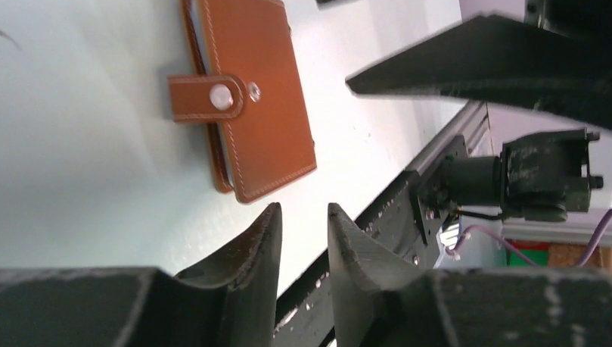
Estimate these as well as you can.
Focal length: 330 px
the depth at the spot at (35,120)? Looks like 117 mm.
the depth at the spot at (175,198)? Looks like 156 mm.
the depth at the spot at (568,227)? Looks like 618 mm.
